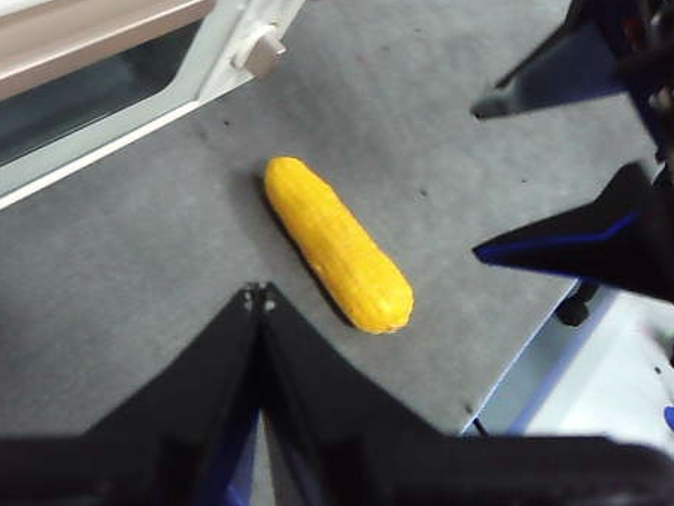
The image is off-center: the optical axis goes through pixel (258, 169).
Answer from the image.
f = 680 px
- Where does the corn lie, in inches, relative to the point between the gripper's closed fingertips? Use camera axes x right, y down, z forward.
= [1.9, 0.7, 11.9]
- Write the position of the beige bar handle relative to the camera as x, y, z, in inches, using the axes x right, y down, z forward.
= [-2.9, -1.5, 8.4]
